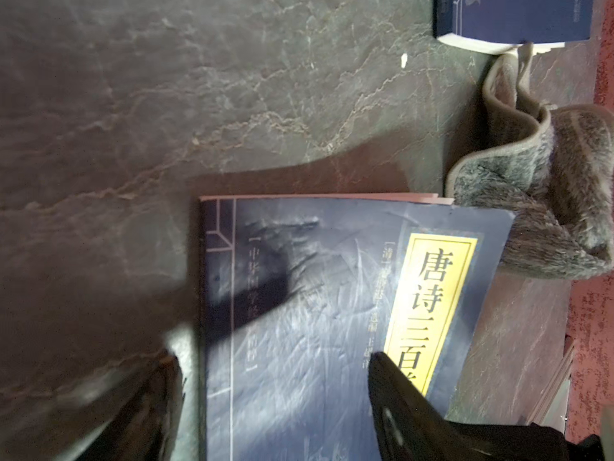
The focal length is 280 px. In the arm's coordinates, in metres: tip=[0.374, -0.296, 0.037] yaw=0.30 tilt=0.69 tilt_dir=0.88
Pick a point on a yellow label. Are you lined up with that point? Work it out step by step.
Yellow label: at (436, 263)
Going straight down, the gripper lands at: (256, 348)
Error right in the picture ≈ 0.073 m
Error up in the picture ≈ 0.024 m
Picture right, in the arm's axes = (cos(yaw), sin(yaw)) = (cos(0.30), sin(0.30)) = (0.955, 0.296)
Picture up, in the arm's axes = (-sin(yaw), cos(yaw)) = (-0.296, 0.955)
Move = error right · picture right + error up · picture up = 0.073 · (0.955, 0.296) + 0.024 · (-0.296, 0.955) = (0.063, 0.045) m
Target = tip + move = (0.374, -0.296) + (0.063, 0.045) = (0.437, -0.251) m
Length of the move = √(0.063² + 0.045²) = 0.077 m
Lined up (within 0.02 m)? 0.077 ≥ 0.02, so no
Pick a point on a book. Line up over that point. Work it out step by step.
Book: at (336, 278)
Going straight down, the gripper lands at: (256, 348)
Error right in the picture ≈ 0.032 m
Error up in the picture ≈ 0.022 m
Picture right, in the arm's axes = (cos(yaw), sin(yaw)) = (cos(0.30), sin(0.30)) = (0.955, 0.296)
Picture up, in the arm's axes = (-sin(yaw), cos(yaw)) = (-0.296, 0.955)
Move = error right · picture right + error up · picture up = 0.032 · (0.955, 0.296) + 0.022 · (-0.296, 0.955) = (0.024, 0.030) m
Target = tip + move = (0.374, -0.296) + (0.024, 0.030) = (0.398, -0.266) m
Length of the move = √(0.024² + 0.030²) = 0.038 m
Already lined up (within 0.02 m)? 0.038 ≥ 0.02, so no
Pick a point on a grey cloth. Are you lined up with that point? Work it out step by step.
Grey cloth: at (542, 174)
Going straight down, the gripper lands at: (256, 348)
Error right in the picture ≈ 0.204 m
Error up in the picture ≈ 0.059 m
Picture right, in the arm's axes = (cos(yaw), sin(yaw)) = (cos(0.30), sin(0.30)) = (0.955, 0.296)
Picture up, in the arm's axes = (-sin(yaw), cos(yaw)) = (-0.296, 0.955)
Move = error right · picture right + error up · picture up = 0.204 · (0.955, 0.296) + 0.059 · (-0.296, 0.955) = (0.177, 0.117) m
Target = tip + move = (0.374, -0.296) + (0.177, 0.117) = (0.551, -0.179) m
Length of the move = √(0.177² + 0.117²) = 0.212 m
Lined up (within 0.02 m)? 0.212 ≥ 0.02, so no
